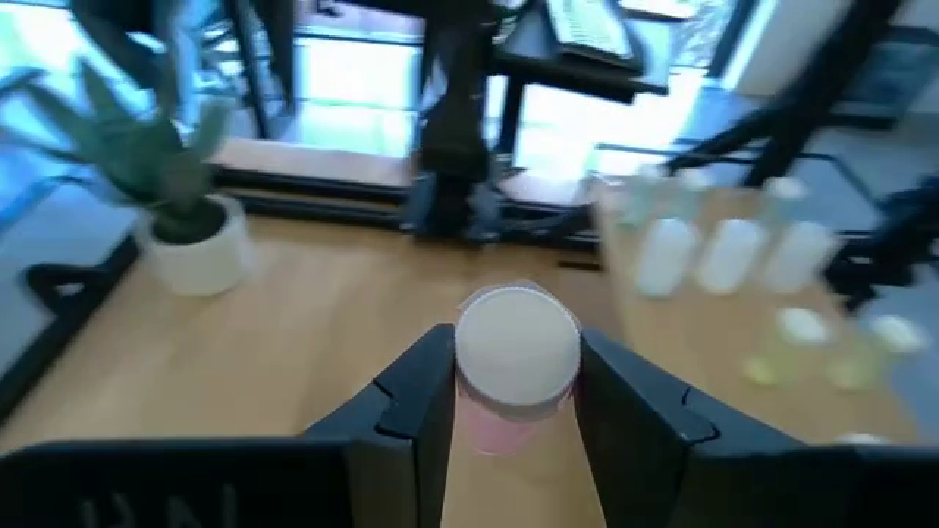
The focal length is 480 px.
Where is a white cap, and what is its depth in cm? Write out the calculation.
Location: (800, 323)
Edges: (778, 327), (826, 327)
Span in the image = 826 - 778 = 48 px
Physical span ≈ 3.2 cm
Distance from the camera = focal length * physical span / span in the image = 480 * 3.2 / 48 = 32.0 cm
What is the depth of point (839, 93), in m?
0.469
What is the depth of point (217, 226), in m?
0.528
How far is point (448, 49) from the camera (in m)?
0.494
